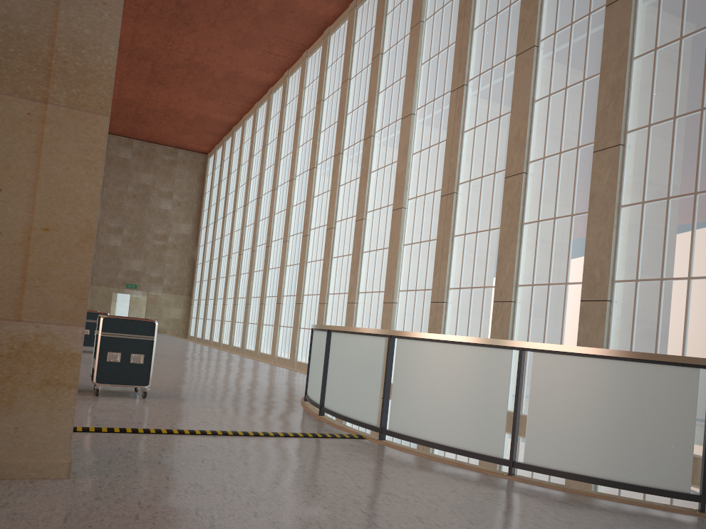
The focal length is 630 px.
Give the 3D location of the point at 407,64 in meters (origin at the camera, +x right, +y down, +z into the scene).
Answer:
(2.08, -7.57, 24.51)

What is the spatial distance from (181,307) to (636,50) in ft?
166

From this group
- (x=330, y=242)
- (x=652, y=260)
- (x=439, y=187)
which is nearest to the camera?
(x=652, y=260)

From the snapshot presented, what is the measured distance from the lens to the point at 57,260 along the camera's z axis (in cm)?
601

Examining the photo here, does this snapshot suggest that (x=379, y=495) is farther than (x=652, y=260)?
No

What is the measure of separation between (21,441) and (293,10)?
98.5 feet

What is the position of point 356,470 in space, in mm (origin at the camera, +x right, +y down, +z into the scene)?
(43, 2496, 7469)

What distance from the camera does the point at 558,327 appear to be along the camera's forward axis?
15264mm

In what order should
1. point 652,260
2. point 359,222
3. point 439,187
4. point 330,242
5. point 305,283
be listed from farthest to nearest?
point 305,283
point 330,242
point 359,222
point 439,187
point 652,260

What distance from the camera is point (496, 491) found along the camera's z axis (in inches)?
279

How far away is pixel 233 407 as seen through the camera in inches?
475

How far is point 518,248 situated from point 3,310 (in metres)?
13.6

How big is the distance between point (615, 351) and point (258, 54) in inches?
1341

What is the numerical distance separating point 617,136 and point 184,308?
5035 centimetres

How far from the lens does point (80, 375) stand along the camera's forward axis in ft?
49.6

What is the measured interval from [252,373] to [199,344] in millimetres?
21638

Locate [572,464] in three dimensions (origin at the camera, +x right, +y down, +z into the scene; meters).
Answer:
(2.71, 2.46, 7.60)

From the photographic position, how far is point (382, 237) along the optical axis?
24780 millimetres

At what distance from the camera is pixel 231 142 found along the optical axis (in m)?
51.6

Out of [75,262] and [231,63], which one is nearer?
[75,262]

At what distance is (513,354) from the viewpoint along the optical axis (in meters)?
16.6

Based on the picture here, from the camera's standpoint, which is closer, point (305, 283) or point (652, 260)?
point (652, 260)

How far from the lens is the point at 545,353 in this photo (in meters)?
8.00
